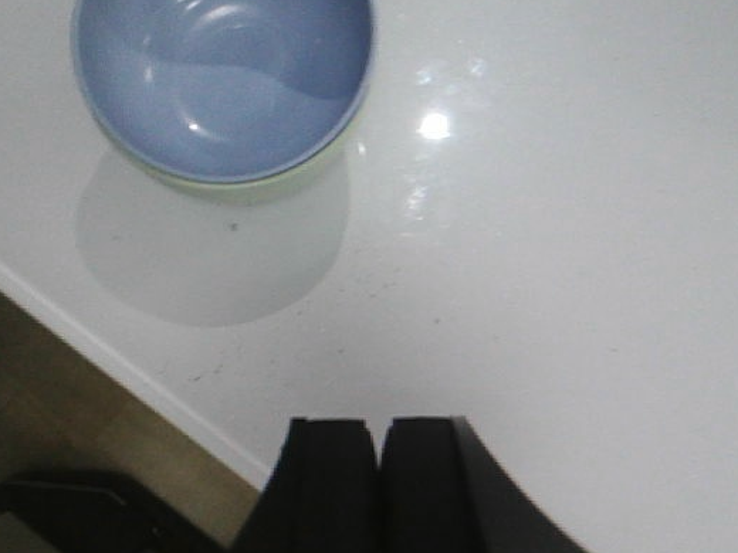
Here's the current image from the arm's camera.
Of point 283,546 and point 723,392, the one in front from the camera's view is point 283,546.
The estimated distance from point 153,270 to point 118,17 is 4.9 inches.
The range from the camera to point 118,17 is 13.6 inches.
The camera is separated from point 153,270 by 14.4 inches.
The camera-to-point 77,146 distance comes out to 15.4 inches.
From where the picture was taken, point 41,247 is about 14.4 inches away.
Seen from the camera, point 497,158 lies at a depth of 16.1 inches.
